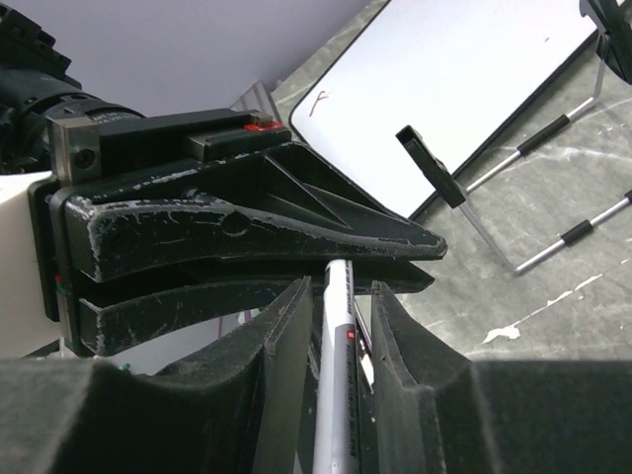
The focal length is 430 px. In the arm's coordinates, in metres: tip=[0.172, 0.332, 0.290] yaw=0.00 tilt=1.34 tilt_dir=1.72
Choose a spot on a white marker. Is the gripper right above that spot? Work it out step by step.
White marker: pixel (338, 290)
Spot straight below the gripper: (339, 288)
Offset right in the picture ≈ 0.005 m
Offset up in the picture ≈ -0.004 m
Picture right, in the arm's axes = (cos(yaw), sin(yaw)) = (cos(0.00), sin(0.00)) = (1.000, 0.000)
Picture up, in the arm's axes = (-sin(yaw), cos(yaw)) = (0.000, 1.000)
Move = offset right * picture right + offset up * picture up = 0.005 * (1.000, 0.000) + (-0.004) * (0.000, 1.000) = (0.005, -0.004) m
Target = tip + move = (0.172, 0.332) + (0.005, -0.004) = (0.177, 0.328) m
Distance to move = sqrt(0.005^2 + (-0.004)^2) = 0.006 m
Lined up (within 0.02 m)? 0.006 < 0.02, so yes
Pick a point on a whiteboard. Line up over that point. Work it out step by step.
Whiteboard: pixel (445, 64)
Spot straight below the gripper: (339, 288)
Offset right in the picture ≈ -0.033 m, ignoring height (the point only appears right of the landing spot because of the viewpoint)
Offset up in the picture ≈ 0.357 m
Picture right, in the arm's axes = (cos(yaw), sin(yaw)) = (cos(0.00), sin(0.00)) = (1.000, 0.000)
Picture up, in the arm's axes = (-sin(yaw), cos(yaw)) = (0.000, 1.000)
Move = offset right * picture right + offset up * picture up = -0.033 * (1.000, 0.000) + 0.357 * (0.000, 1.000) = (-0.033, 0.357) m
Target = tip + move = (0.172, 0.332) + (-0.033, 0.357) = (0.139, 0.689) m
Distance to move = sqrt((-0.033)^2 + 0.357^2) = 0.359 m
Lined up before the move (within 0.02 m)? 0.359 >= 0.02, so no
